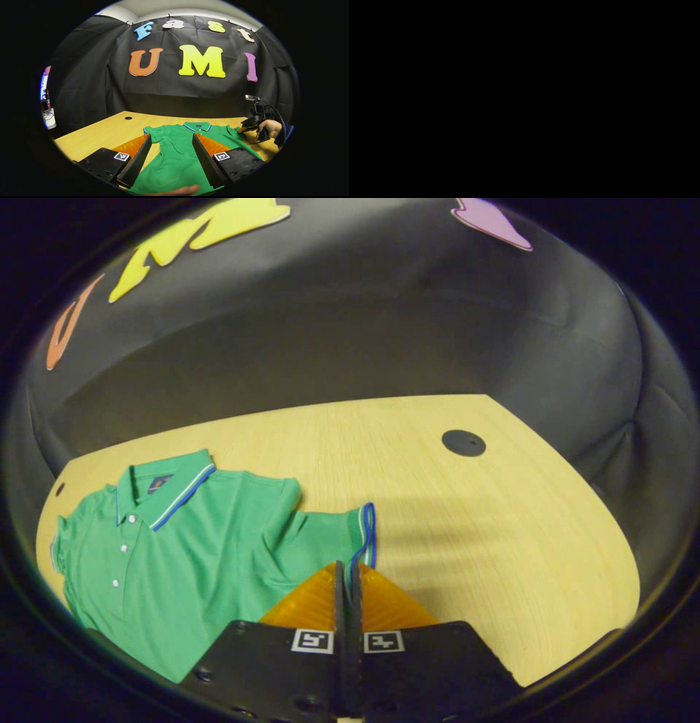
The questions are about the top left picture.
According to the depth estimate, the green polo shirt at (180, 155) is 23 centimetres from the camera.
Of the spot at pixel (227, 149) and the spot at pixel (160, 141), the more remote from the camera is the spot at pixel (160, 141).
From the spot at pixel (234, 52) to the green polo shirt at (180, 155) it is 85 centimetres.
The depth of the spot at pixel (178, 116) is 62 centimetres.
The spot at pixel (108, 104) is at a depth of 65 centimetres.
